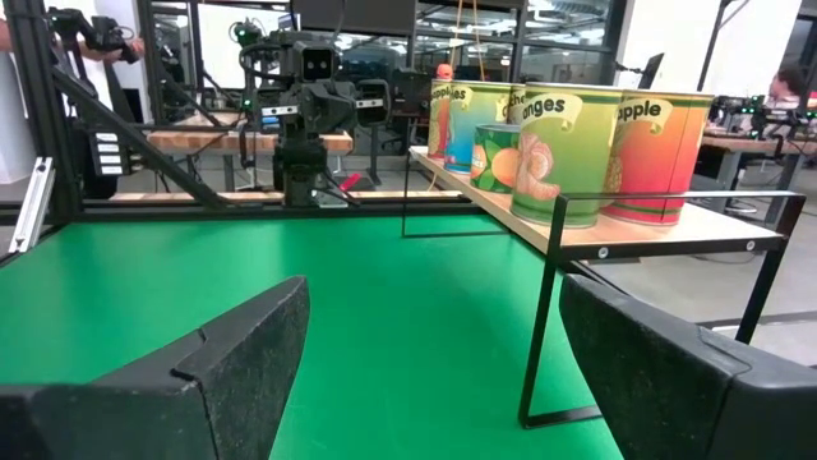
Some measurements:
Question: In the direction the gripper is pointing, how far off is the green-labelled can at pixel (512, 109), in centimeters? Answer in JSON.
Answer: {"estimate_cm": 37.3}

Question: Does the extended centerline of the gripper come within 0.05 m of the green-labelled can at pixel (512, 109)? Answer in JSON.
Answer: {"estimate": false}

